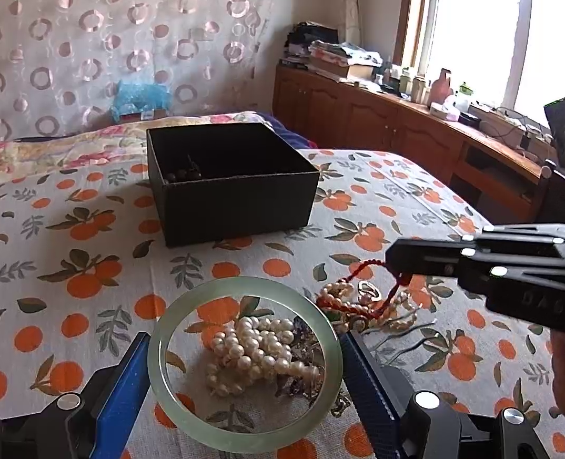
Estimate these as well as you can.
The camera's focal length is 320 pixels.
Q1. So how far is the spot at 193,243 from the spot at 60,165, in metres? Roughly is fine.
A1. Somewhere around 1.04m.

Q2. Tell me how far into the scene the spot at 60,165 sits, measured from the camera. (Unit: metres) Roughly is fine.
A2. That's 0.96m.

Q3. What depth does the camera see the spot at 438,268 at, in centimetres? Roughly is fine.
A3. I'd estimate 16cm.

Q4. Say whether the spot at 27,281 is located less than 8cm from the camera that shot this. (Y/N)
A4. N.

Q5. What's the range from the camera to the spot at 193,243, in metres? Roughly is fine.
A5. That's 0.25m.

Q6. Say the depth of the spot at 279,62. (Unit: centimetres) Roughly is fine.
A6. Its depth is about 216cm.

